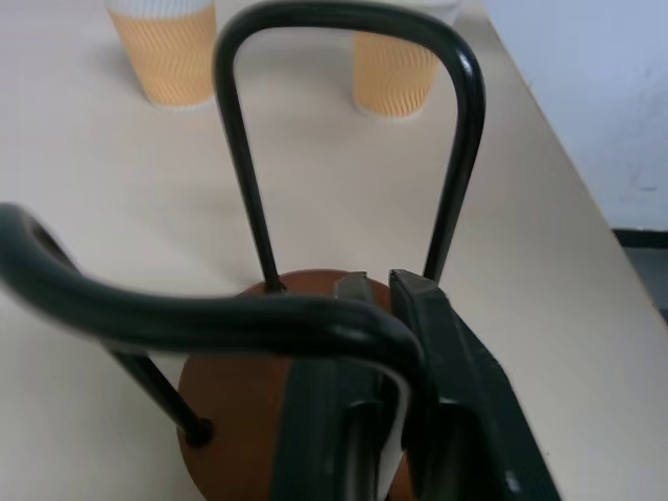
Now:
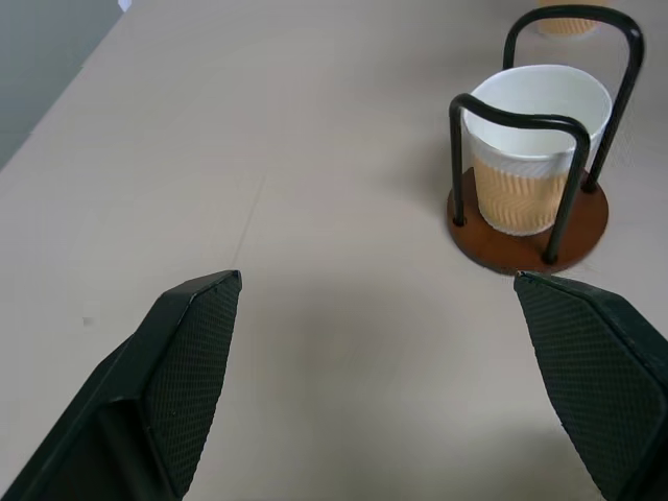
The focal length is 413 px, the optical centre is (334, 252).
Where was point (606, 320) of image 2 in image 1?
on the gripper
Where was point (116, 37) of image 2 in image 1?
out of view
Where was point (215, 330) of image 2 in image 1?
on the gripper
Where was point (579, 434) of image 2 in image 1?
on the gripper
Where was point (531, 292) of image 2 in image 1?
on the gripper
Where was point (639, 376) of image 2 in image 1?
on the gripper
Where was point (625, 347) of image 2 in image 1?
on the gripper
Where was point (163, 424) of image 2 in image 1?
on the gripper
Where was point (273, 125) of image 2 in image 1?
out of view
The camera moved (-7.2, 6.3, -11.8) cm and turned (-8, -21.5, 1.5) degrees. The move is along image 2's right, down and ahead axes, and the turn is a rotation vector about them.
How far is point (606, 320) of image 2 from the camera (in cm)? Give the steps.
Match in image 1: it moves with the camera, so can't triangulate
Depth by eye ~ 7.0 cm
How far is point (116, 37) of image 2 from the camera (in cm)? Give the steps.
Match in image 1: out of view, so can't triangulate
Depth by eye ~ 61.7 cm
